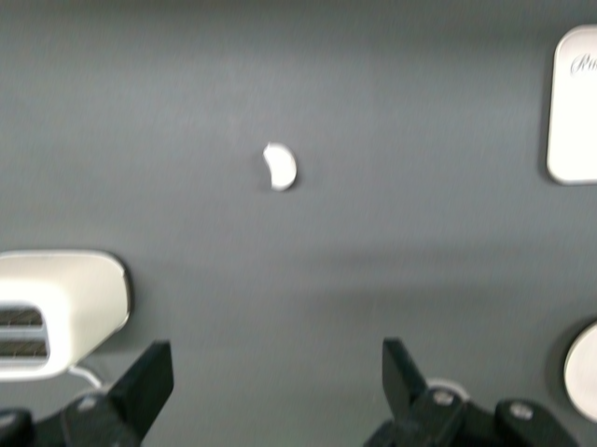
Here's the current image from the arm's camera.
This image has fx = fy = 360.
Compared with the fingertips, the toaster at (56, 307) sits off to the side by 11 inches to the left.
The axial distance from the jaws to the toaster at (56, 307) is 10 inches.
